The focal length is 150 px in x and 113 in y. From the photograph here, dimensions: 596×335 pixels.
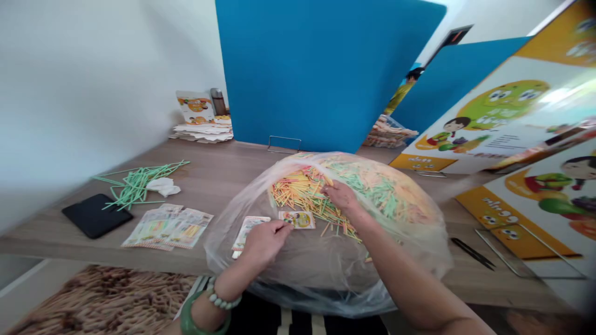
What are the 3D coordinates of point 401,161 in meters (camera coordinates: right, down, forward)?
(0.494, -0.035, 0.663)

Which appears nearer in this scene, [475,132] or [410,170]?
[475,132]

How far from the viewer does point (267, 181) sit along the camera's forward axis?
473mm

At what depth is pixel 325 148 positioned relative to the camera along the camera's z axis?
69.1 centimetres

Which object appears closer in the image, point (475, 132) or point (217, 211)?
point (217, 211)

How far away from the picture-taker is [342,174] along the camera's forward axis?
1.659 feet

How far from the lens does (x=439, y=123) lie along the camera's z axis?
0.50m

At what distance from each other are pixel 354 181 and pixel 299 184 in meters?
0.18

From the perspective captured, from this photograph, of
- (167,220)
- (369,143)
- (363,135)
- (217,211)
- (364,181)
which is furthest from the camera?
(369,143)

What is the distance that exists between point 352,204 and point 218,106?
3.523 ft

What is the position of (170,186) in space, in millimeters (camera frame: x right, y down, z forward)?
(-393, 83, 464)

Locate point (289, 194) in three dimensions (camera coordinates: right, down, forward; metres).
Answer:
(-0.014, 0.121, 0.489)

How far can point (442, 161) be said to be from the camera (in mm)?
677

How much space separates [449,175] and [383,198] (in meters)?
0.61

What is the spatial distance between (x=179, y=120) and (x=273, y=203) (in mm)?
739

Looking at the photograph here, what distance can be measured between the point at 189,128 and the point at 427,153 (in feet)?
3.57

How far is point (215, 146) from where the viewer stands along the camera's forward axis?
0.68 m

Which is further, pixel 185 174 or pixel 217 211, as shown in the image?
pixel 185 174

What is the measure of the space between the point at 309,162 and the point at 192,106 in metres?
0.62

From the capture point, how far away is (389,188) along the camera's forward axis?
508 mm

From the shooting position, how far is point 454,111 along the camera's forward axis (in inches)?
18.20

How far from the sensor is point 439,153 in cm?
63.5

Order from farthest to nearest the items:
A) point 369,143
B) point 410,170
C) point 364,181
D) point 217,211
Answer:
point 369,143 > point 410,170 > point 364,181 > point 217,211
